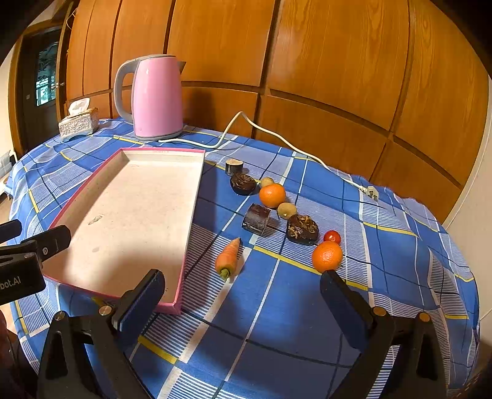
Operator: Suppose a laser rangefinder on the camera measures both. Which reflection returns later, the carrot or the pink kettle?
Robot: The pink kettle
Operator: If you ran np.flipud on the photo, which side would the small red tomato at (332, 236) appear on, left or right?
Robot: Right
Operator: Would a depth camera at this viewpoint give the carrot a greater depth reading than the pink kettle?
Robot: No
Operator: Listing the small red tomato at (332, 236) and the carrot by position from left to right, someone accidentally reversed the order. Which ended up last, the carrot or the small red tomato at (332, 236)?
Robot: The carrot
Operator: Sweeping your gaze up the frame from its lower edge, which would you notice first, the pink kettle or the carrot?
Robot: The carrot
